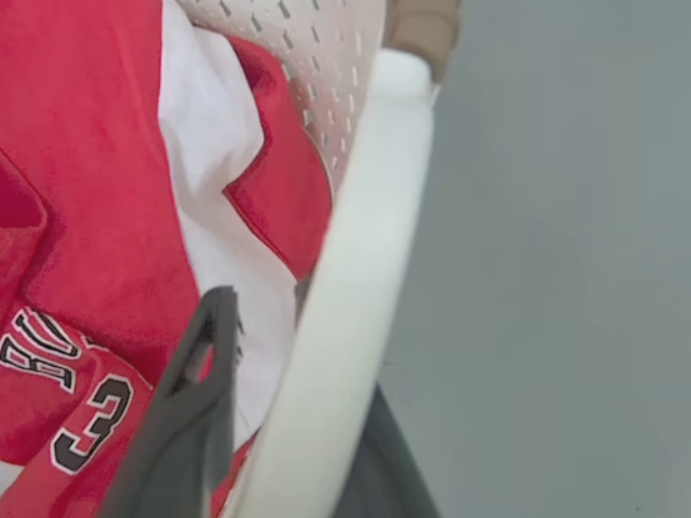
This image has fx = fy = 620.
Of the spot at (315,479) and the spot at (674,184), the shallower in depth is the spot at (315,479).
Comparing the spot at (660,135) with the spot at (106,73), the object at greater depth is the spot at (660,135).
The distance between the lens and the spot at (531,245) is 249 mm.
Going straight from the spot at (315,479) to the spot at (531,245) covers 201 mm.
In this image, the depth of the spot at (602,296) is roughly 248 mm.
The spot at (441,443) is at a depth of 247 mm.
